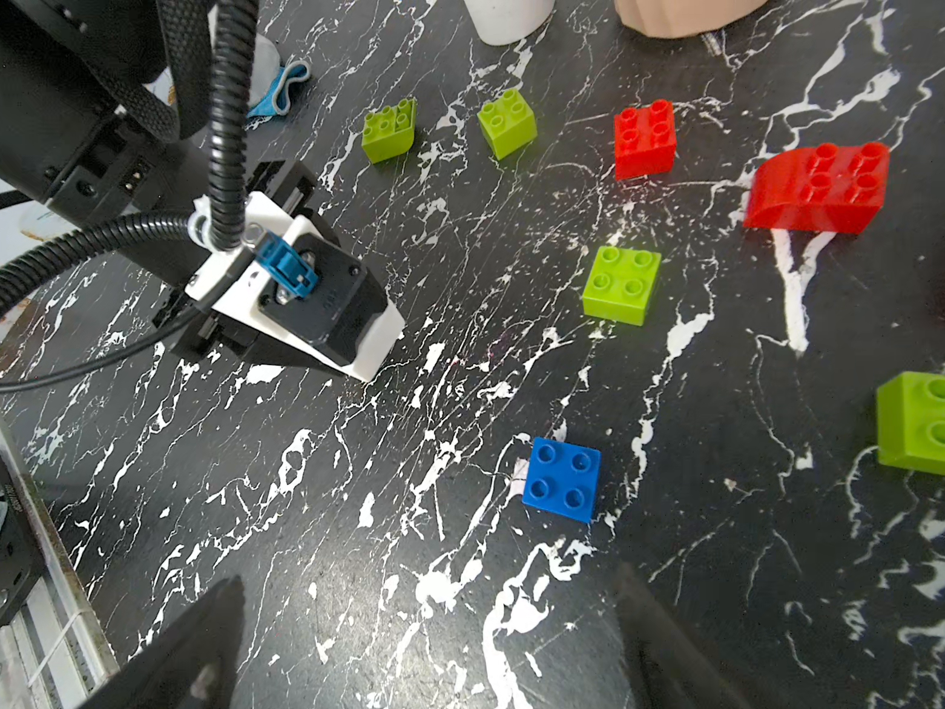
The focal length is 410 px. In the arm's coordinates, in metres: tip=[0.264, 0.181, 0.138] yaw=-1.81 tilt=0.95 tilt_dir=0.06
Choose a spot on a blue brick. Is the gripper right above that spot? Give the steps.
Blue brick: at (563, 465)
Going straight down, the gripper lands at: (531, 585)
Offset right in the image ≈ 0.023 m
Offset up in the image ≈ 0.049 m
Image right, in the arm's axes = (cos(yaw), sin(yaw)) = (cos(-1.81), sin(-1.81)) = (-0.237, -0.972)
Image up, in the arm's axes = (-sin(yaw), cos(yaw)) = (0.972, -0.237)
Move = offset right * image right + offset up * image up = 0.023 * (-0.237, -0.972) + 0.049 * (0.972, -0.237) = (0.042, -0.034) m
Goal = tip + move = (0.264, 0.181) + (0.042, -0.034) = (0.306, 0.147) m
Distance to move = sqrt(0.042^2 + (-0.034)^2) = 0.054 m
Lined up (within 0.02 m)? 0.054 >= 0.02, so no
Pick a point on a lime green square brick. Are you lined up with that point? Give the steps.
Lime green square brick: at (506, 117)
Going straight down, the gripper lands at: (531, 585)
Offset right in the image ≈ 0.013 m (measured in the arm's xy plane; from this camera angle, the point appears left of the landing spot)
Offset up in the image ≈ 0.280 m
Image right, in the arm's axes = (cos(yaw), sin(yaw)) = (cos(-1.81), sin(-1.81)) = (-0.237, -0.972)
Image up, in the arm's axes = (-sin(yaw), cos(yaw)) = (0.972, -0.237)
Move = offset right * image right + offset up * image up = 0.013 * (-0.237, -0.972) + 0.280 * (0.972, -0.237) = (0.269, -0.079) m
Goal = tip + move = (0.264, 0.181) + (0.269, -0.079) = (0.533, 0.102) m
Distance to move = sqrt(0.269^2 + (-0.079)^2) = 0.280 m
Lined up (within 0.02 m)? 0.280 >= 0.02, so no
